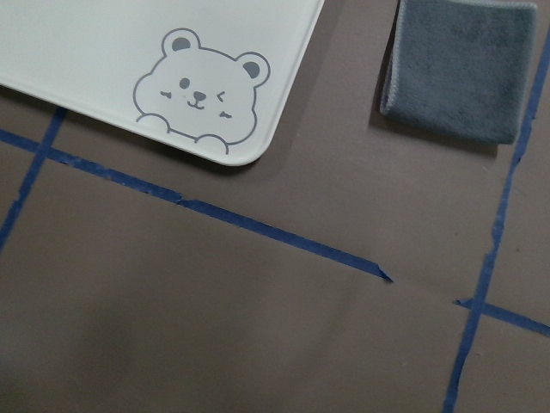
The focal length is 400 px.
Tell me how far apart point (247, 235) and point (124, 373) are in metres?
0.15

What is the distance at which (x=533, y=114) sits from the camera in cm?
36.4

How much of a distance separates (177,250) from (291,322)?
0.11 metres

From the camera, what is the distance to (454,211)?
0.35 metres

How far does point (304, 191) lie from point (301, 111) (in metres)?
0.07

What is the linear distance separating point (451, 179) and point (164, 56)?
0.919ft

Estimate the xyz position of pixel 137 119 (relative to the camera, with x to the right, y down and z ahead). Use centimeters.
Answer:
(-12.1, -7.6, 35.0)

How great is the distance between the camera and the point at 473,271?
340 mm

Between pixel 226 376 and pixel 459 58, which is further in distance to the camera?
pixel 459 58

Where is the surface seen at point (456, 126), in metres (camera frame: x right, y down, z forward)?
(0.155, -0.068, 0.341)

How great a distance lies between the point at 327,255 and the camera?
338 mm

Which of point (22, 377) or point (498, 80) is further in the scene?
point (498, 80)

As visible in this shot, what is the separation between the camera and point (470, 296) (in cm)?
33.6

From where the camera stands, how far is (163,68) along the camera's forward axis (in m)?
0.36

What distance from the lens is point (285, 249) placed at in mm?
338

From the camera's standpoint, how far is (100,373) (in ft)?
1.04

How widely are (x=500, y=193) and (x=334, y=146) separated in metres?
0.15

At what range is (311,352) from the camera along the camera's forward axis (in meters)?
0.33

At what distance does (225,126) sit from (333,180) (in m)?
0.11

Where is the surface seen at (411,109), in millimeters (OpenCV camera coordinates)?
(115, -81, 337)

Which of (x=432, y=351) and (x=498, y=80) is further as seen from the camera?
(x=498, y=80)
